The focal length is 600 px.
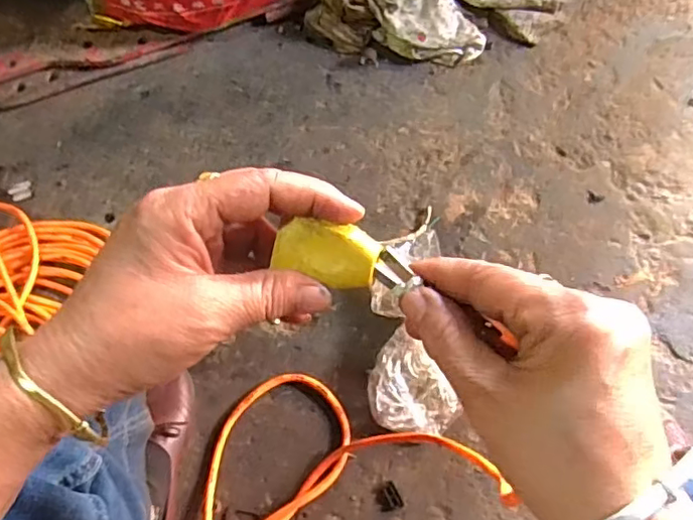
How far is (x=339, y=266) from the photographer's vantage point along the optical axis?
25.5 cm

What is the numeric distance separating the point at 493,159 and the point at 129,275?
699mm

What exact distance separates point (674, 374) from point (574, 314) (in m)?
0.62

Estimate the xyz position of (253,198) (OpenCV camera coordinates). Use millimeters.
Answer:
(-37, -25, 238)

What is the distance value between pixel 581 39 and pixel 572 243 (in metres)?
0.34

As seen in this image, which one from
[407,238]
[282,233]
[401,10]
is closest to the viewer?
[282,233]

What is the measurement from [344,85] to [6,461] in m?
0.77

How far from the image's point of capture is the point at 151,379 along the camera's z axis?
230 millimetres

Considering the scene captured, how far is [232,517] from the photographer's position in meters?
0.68

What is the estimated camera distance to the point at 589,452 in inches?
7.65

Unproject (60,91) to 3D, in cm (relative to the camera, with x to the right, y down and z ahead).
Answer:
(-42.9, -25.3, 89.7)

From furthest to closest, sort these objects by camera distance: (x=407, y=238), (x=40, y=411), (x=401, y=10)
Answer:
(x=401, y=10) → (x=407, y=238) → (x=40, y=411)

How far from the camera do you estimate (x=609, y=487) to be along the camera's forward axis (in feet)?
0.63

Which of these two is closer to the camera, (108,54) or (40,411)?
(40,411)

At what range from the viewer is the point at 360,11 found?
2.888 feet

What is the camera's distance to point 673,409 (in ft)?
2.29

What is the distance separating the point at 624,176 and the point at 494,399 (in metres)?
0.72

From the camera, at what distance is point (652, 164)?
82.9 centimetres

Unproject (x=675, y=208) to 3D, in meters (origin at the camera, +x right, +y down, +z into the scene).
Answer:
(0.441, -0.070, 0.802)

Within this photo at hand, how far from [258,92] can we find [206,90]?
7.8 cm

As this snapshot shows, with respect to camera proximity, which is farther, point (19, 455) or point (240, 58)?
point (240, 58)

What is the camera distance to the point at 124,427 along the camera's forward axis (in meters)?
0.54

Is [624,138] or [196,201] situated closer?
[196,201]
